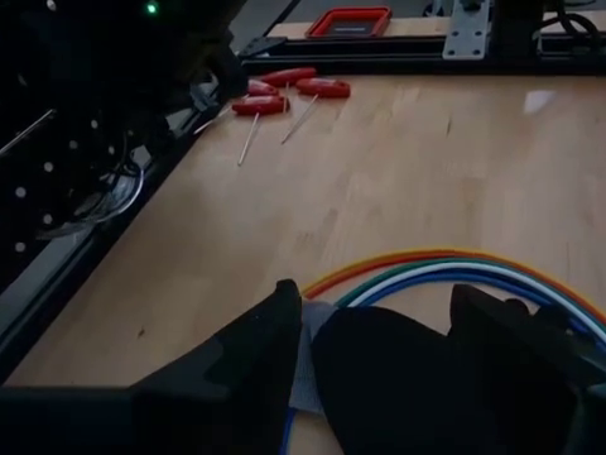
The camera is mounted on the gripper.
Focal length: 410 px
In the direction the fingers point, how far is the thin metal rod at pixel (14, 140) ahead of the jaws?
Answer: approx. 229 millimeters
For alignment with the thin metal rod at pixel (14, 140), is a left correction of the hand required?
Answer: yep
